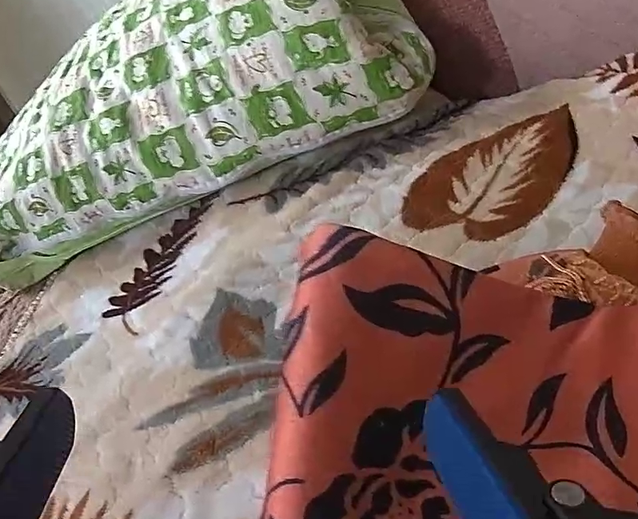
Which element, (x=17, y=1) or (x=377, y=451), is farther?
(x=17, y=1)

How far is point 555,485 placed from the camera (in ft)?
0.253

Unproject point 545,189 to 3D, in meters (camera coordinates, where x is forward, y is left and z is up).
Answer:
(0.282, -0.143, 0.042)

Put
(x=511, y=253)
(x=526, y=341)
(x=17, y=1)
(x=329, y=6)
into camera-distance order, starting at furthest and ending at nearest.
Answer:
1. (x=17, y=1)
2. (x=329, y=6)
3. (x=511, y=253)
4. (x=526, y=341)

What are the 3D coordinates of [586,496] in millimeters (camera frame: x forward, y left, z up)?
(74, -51, -43)

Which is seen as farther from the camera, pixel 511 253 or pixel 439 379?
pixel 511 253

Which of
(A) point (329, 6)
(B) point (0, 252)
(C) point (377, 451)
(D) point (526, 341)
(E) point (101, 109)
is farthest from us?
(B) point (0, 252)

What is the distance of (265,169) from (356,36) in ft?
0.468

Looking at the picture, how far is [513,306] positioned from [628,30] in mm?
359

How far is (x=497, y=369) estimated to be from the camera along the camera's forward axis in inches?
6.28

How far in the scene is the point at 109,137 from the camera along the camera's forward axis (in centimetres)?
37.8

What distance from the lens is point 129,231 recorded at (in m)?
0.454

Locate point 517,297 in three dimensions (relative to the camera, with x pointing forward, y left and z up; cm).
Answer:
(17.5, -7.6, -1.4)

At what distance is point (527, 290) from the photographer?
17.6cm

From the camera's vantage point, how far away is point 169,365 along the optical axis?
0.950ft

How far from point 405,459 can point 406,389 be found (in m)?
0.023

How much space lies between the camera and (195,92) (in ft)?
1.191

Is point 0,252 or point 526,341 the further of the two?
point 0,252

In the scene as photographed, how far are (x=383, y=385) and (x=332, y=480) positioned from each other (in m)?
0.034

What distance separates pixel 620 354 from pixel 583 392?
22 mm

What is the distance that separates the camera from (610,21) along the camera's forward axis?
355 mm

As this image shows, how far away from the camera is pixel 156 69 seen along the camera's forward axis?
37.1 centimetres

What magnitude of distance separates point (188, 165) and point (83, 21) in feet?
2.197
